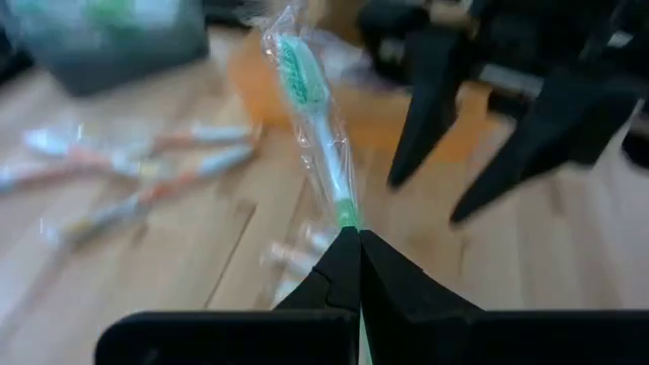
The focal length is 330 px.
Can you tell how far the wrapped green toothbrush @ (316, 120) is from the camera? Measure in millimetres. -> Roughly 149 mm.
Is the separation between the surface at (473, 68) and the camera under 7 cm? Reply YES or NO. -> NO
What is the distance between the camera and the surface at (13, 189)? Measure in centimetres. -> That's 29.6 cm.
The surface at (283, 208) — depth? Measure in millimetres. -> I'd say 288 mm.
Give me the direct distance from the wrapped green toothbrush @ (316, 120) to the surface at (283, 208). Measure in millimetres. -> About 151 mm.
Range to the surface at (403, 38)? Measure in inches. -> Roughly 7.4 in.
